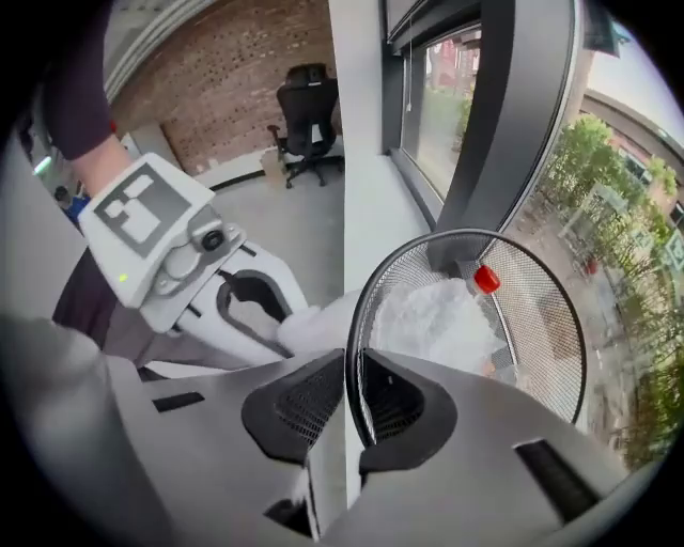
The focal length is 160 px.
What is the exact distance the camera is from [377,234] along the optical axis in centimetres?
49.8

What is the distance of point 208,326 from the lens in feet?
0.296

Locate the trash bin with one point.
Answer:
[539,319]

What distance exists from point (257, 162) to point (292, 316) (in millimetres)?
2319

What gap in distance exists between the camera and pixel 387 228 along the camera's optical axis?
511mm

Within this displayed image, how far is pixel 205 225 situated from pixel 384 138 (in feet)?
3.371

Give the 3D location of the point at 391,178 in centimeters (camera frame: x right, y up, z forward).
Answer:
(21.2, 42.7, 68.2)

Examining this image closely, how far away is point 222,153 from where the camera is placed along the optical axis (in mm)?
1454

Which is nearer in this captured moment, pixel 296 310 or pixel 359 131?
pixel 296 310

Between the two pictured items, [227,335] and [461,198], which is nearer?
[227,335]

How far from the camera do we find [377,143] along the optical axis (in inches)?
30.85

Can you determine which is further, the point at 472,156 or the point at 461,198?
the point at 461,198

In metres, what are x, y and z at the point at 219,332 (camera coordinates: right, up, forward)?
(-0.090, -0.044, 0.093)

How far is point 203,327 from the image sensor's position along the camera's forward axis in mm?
88

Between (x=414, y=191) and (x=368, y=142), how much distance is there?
0.491 m

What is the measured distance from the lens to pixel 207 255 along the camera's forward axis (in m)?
0.093

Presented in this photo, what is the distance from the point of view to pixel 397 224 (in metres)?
0.518
